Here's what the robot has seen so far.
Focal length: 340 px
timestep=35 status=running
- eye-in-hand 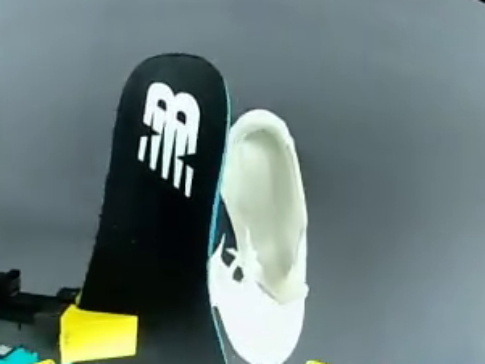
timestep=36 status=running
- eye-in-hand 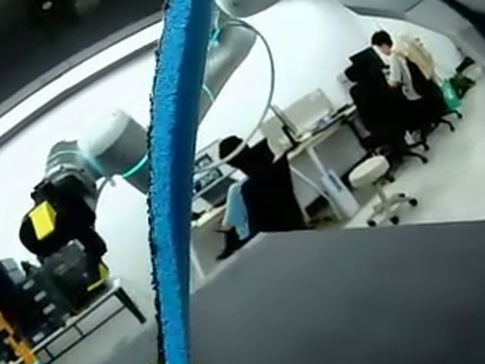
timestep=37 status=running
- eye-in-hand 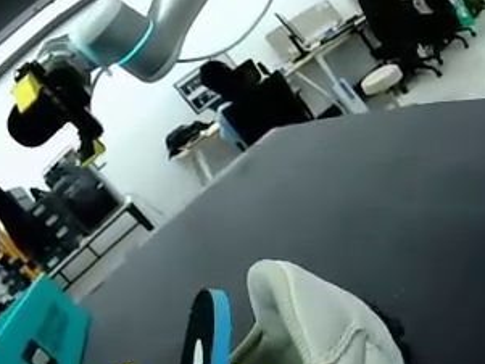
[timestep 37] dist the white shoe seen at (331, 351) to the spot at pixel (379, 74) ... 253 centimetres.
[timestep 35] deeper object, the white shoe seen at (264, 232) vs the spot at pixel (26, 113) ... The spot at pixel (26, 113).
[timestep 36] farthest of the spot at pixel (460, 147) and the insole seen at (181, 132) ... The spot at pixel (460, 147).
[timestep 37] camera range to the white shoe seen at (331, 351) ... 10 centimetres.
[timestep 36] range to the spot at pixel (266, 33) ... 392 centimetres.
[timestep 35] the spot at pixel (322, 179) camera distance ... 43 centimetres.
